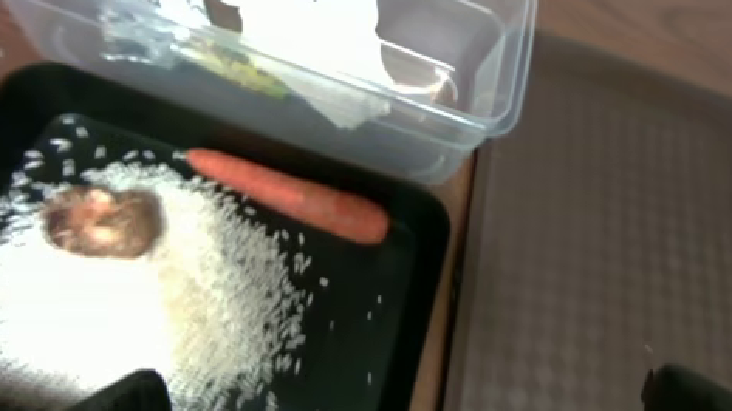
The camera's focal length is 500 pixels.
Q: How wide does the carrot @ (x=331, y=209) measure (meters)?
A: Around 0.02 m, I'd say.
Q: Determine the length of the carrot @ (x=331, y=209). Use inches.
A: 5 in.
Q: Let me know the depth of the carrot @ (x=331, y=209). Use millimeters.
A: It's about 315 mm away.
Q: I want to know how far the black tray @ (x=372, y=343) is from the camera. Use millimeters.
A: 314 mm, roughly.
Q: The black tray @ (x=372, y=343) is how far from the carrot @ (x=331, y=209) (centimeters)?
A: That's roughly 9 cm.
